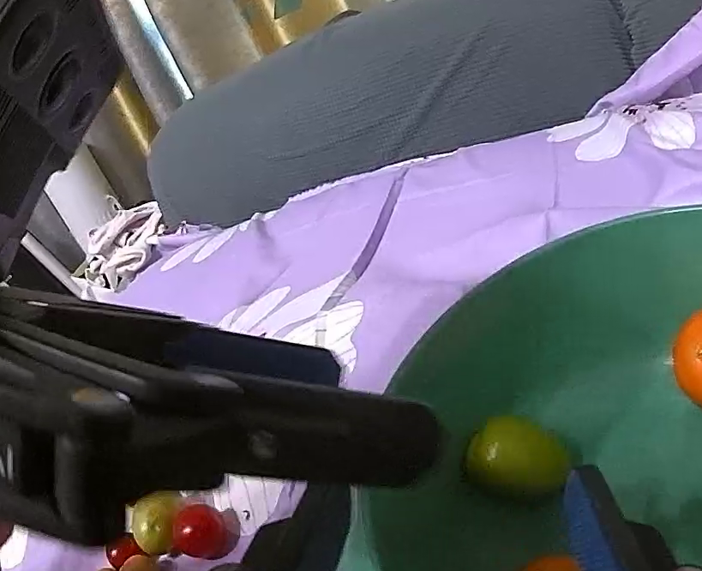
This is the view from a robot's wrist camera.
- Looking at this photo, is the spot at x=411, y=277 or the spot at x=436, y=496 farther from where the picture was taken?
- The spot at x=411, y=277.
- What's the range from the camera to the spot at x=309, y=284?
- Approximately 44 centimetres.
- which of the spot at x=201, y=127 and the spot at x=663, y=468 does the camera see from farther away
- The spot at x=201, y=127.
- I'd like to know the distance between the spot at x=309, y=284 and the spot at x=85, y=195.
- Approximately 109 centimetres.
